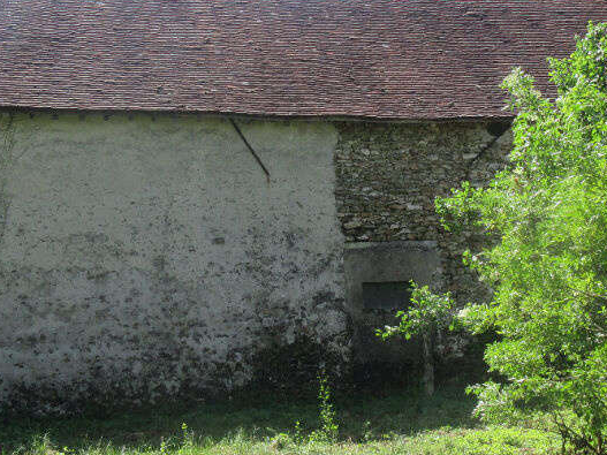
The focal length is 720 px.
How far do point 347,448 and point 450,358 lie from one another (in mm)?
3611

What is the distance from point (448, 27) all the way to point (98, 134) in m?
6.36

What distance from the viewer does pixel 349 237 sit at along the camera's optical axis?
34.1 ft

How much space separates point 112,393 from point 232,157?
359cm

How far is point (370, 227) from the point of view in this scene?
34.3 feet

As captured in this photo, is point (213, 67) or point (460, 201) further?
point (213, 67)

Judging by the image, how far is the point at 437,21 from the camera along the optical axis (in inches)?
499

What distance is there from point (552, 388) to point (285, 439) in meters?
3.42

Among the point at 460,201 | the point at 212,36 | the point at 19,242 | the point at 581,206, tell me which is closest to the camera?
the point at 581,206

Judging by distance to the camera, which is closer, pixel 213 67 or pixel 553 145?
pixel 553 145

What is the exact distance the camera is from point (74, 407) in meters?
9.61

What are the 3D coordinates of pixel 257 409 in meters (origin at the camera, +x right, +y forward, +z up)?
(-0.60, 9.52, -2.39)

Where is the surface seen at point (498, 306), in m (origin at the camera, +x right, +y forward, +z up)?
(1.55, 5.70, -0.63)

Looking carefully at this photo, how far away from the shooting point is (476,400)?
9161 millimetres

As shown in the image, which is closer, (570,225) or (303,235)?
(570,225)

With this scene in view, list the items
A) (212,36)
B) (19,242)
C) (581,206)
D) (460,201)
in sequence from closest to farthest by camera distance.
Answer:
(581,206)
(460,201)
(19,242)
(212,36)

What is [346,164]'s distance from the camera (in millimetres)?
10479

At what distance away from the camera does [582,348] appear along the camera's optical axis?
4.87 meters

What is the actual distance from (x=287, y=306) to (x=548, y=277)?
5.50 m

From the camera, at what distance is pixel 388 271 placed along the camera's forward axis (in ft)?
34.1

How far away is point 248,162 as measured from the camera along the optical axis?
10.3 metres

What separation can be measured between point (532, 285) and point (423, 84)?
6.37 meters

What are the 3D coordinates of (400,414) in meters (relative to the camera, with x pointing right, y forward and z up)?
(1.21, 8.94, -2.31)
